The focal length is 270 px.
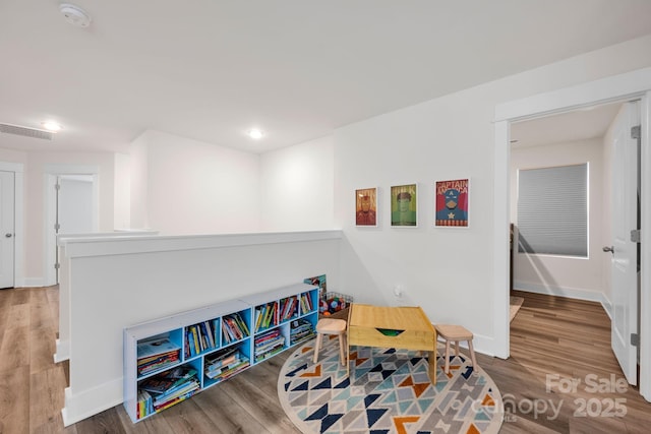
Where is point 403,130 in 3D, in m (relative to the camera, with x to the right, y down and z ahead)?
(0.88, -0.97, 3.05)

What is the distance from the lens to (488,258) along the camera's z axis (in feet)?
8.11

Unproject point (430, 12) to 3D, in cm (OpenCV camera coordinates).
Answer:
(64, -124, 164)

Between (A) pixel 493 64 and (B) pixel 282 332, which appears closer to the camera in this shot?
(A) pixel 493 64

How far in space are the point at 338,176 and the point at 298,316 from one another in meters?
1.89

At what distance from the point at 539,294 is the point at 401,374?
12.1 feet

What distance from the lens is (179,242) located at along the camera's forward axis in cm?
219

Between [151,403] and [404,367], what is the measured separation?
6.18 ft

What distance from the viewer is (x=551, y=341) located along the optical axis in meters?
2.75

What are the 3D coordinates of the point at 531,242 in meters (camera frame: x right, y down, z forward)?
(3.54, 0.44, 4.65)

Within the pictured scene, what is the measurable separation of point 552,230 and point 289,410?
16.1 ft

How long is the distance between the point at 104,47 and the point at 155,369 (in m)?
2.30

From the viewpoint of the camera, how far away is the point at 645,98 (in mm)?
1879

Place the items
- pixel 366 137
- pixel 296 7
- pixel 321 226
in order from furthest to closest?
pixel 321 226, pixel 366 137, pixel 296 7

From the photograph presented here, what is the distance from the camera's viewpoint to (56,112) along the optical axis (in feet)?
10.3

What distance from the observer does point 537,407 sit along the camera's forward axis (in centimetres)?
181

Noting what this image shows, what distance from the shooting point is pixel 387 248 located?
10.5ft

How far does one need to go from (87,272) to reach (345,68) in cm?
240

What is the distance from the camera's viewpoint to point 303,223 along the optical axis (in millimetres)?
4348

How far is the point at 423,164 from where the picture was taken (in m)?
2.89

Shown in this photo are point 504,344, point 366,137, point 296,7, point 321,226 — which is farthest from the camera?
point 321,226

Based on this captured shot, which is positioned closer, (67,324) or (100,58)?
(100,58)

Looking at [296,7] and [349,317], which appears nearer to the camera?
[296,7]
